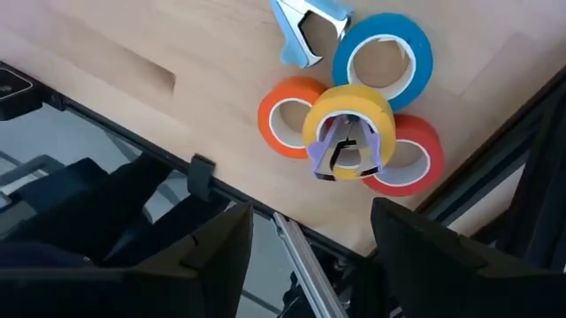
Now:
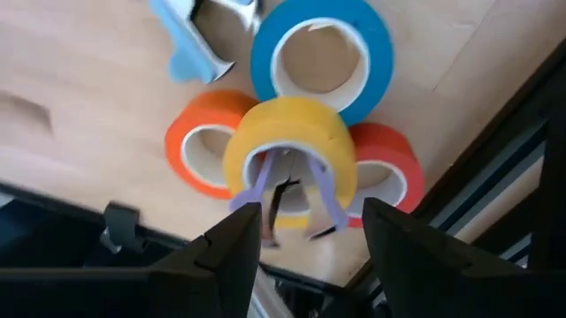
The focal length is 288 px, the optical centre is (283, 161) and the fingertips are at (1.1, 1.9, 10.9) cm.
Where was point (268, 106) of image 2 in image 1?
[341, 88]
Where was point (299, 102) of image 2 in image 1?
[363, 87]
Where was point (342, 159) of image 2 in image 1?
[387, 127]
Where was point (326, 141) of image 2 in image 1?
[378, 113]
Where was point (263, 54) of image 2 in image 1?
[343, 54]
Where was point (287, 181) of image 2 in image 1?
[346, 140]
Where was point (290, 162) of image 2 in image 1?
[349, 129]
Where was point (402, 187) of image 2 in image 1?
[427, 163]
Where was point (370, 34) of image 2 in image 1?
[418, 49]
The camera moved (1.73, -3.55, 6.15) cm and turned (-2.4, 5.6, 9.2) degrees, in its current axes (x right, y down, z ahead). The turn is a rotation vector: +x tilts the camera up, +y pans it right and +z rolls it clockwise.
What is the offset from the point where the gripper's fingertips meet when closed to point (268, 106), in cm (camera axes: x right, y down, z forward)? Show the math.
Match in image 1: (341, 88)
Lens distortion: small
Without the rotation = (341, 88) rotated by (2.4, -5.6, -9.2) degrees = (300, 70)
Parallax in y = 70 - 106 = -36 px
Pixels from centre = 70 - 161 = -91 px
Depth = (focal length * move down - pixels from centre * move ahead) / parallax = (288 * (-3.55) - (-91) * 6.15) / (-36) = (-1022.4 - (-559.65)) / (-36) = -462.75 / (-36) = 12.9 cm
Right of the camera = (x - centre x) * depth / focal length = (268 - 283) * 12.9 / 288 = -0.7 cm
Down from the camera = (y - centre y) * depth / focal length = (106 - 161) * 12.9 / 288 = -2.5 cm
From the fingertips = (right, down, depth) - fingertips = (-0.7, -2.5, 12.9) - (1.1, 1.9, 10.9) = (-1.8, -4.4, 2.0) cm
Between the fingers? no
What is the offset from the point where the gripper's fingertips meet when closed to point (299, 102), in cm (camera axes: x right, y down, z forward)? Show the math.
Match in image 1: (363, 87)
Lens distortion: small
Without the rotation = (363, 87) rotated by (2.4, -5.6, -9.2) degrees = (321, 66)
Parallax in y = 66 - 102 = -36 px
Pixels from centre = 66 - 161 = -95 px
Depth = (focal length * move down - pixels from centre * move ahead) / parallax = (288 * (-3.55) - (-95) * 6.15) / (-36) = (-1022.4 - (-584.25)) / (-36) = -438.15 / (-36) = 12.2 cm
Right of the camera = (x - centre x) * depth / focal length = (299 - 283) * 12.2 / 288 = 0.7 cm
Down from the camera = (y - centre y) * depth / focal length = (102 - 161) * 12.2 / 288 = -2.5 cm
From the fingertips = (right, down, depth) - fingertips = (0.7, -2.5, 12.2) - (1.1, 1.9, 10.9) = (-0.4, -4.4, 1.3) cm
Between the fingers? no
